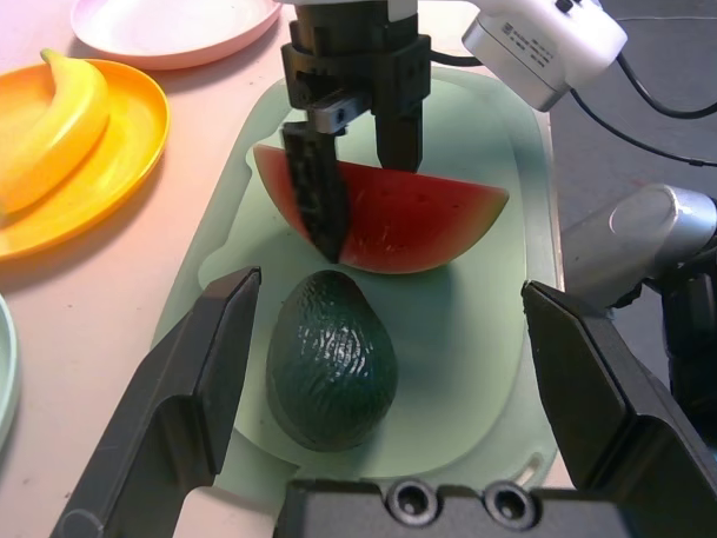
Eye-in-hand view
point <251, 446> distance from lens:
20.8 centimetres
the red watermelon wedge seen at <412, 223> distance from lens:
21.0 centimetres
point <119, 134> distance from lens:
33.6 centimetres
point <19, 297> distance from lens:
26.4 centimetres
point <480, 378> distance from lens:
21.8 centimetres
point <638, 228> distance from lens:
47.2 centimetres
foreground pick, point <611, 341> vs point <86, 327>:
point <611, 341>
